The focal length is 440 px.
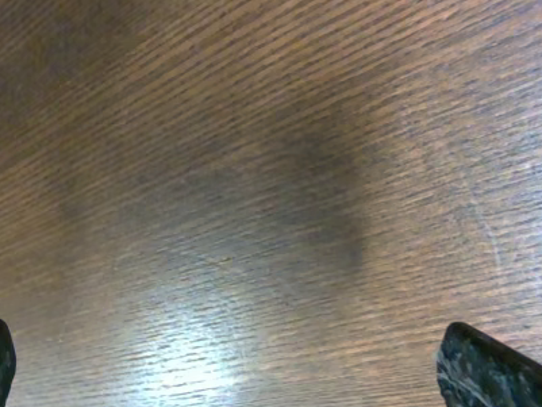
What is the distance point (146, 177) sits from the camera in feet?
0.463

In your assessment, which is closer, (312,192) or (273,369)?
(312,192)

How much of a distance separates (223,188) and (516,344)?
9.3 centimetres

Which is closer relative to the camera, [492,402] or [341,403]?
[492,402]

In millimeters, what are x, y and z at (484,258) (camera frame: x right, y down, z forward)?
(56, 15, 123)

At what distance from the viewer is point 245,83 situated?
0.401 ft

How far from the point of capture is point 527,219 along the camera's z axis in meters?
0.116

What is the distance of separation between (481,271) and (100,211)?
12.1 cm

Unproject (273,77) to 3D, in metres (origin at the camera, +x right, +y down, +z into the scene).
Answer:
(0.001, -0.034, 0.120)

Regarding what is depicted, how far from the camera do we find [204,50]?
0.399 ft

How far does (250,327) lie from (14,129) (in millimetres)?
110

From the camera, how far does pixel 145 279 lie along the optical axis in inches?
6.15

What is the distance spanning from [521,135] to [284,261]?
0.071m

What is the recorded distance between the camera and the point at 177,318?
15.8 centimetres

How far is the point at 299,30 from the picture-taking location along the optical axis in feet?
0.373

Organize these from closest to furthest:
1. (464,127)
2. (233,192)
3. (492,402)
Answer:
(492,402) < (464,127) < (233,192)

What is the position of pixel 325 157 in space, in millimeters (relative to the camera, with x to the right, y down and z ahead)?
(15, -13, 124)

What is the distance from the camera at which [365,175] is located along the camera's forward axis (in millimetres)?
123

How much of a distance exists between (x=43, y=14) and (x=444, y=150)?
12.5 centimetres

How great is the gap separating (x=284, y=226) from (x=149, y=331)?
72mm

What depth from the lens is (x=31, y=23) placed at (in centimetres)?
13.3

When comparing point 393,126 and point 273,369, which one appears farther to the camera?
point 273,369

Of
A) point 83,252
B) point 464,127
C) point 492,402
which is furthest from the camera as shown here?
point 83,252
